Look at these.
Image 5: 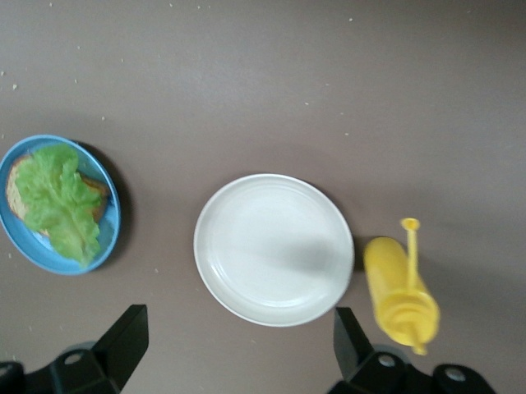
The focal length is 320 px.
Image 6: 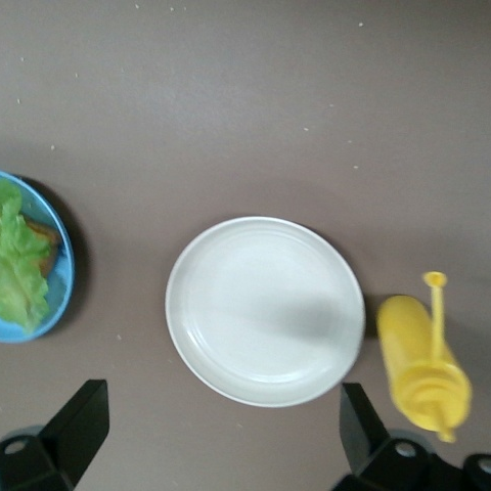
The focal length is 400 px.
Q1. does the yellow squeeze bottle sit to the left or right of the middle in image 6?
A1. right

